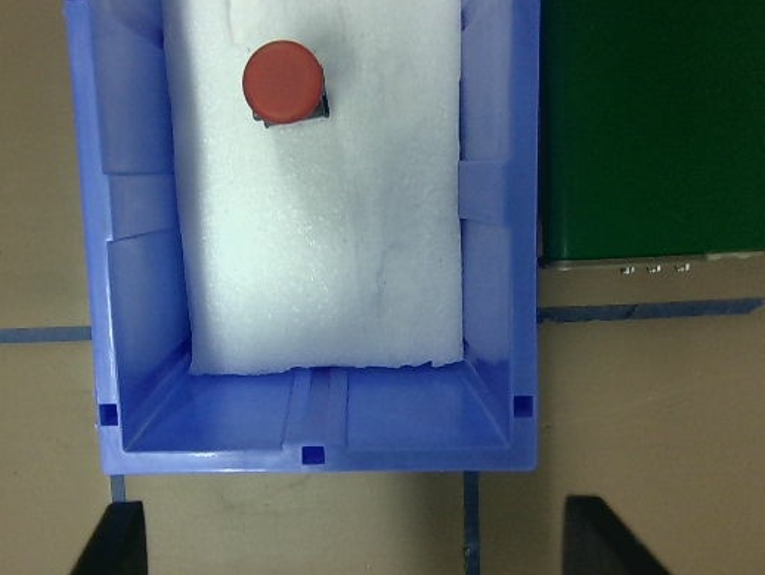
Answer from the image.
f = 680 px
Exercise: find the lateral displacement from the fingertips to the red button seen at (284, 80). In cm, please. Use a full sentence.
The left-right offset of the red button seen at (284, 80) with respect to the end effector is 2.0 cm to the left.
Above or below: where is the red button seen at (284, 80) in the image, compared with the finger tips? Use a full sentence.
The red button seen at (284, 80) appears above the finger tips in the image.
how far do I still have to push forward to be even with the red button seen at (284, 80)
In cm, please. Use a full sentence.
Ignoring sideways offset, the red button seen at (284, 80) is ahead of the fingertips along the approach axis by 17.7 cm.
